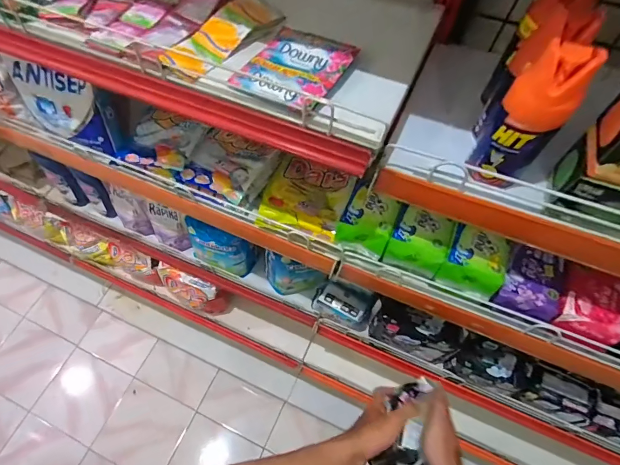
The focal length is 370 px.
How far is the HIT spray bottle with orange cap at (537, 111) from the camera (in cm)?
39.5
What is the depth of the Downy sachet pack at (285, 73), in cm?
47.3
